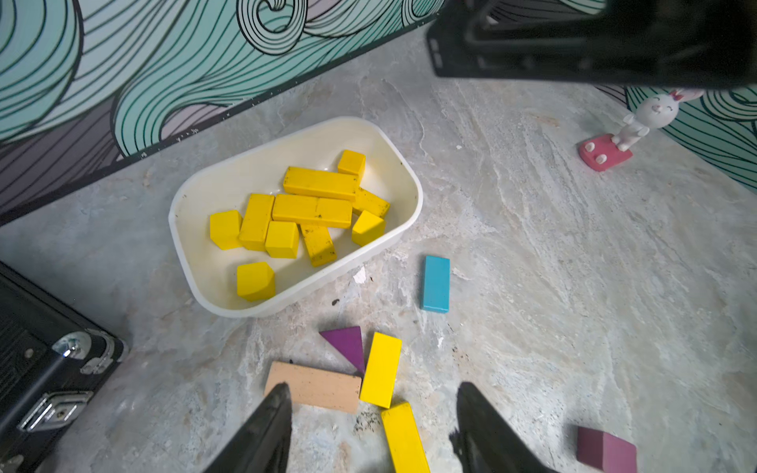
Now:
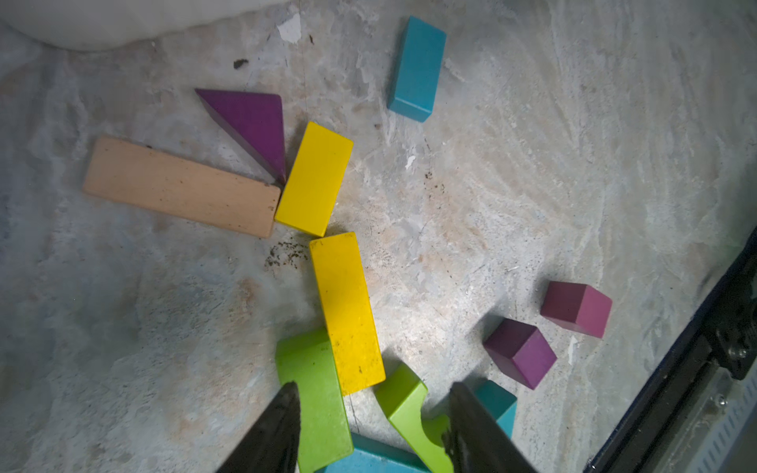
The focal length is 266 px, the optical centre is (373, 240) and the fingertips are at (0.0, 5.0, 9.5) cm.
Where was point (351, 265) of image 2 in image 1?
[409, 427]
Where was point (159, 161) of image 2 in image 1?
[299, 371]
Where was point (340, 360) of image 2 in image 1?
out of view
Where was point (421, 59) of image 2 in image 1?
[437, 275]
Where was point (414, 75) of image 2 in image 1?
[433, 289]
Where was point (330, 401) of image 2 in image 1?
out of view
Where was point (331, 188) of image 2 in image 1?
[391, 373]
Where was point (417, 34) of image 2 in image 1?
[432, 261]
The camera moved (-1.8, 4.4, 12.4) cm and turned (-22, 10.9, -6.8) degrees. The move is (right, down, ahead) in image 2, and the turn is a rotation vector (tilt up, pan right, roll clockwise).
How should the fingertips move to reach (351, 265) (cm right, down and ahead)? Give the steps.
In image 1: (409, 427)
Lens distortion: small, but non-square pixels can throw off triangulation
Depth by eye ≈ 16.4 cm
Right of the camera = (x − centre x) × depth / focal length = (351 − 373) × 16.4 / 266 = -1.4 cm
Down from the camera = (y − centre y) × depth / focal length = (265 − 240) × 16.4 / 266 = 1.5 cm
From the fingertips = (right, down, depth) − fingertips = (-1.4, 1.5, 16.4) − (0.0, 5.0, 9.5) = (-1.4, -3.5, 6.9) cm
Between the fingers? no
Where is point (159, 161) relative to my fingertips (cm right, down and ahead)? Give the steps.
In image 1: (299, 371)
Lens distortion: small, but non-square pixels can throw off triangulation
Depth by eye ≈ 13.9 cm
Right of the camera ≈ -11.2 cm
Down from the camera ≈ -3.9 cm
From the fingertips = (right, down, depth) − fingertips = (-11.2, -3.9, 13.9) − (0.0, 5.0, 9.5) = (-11.2, -8.9, 4.4) cm
Between the fingers? no
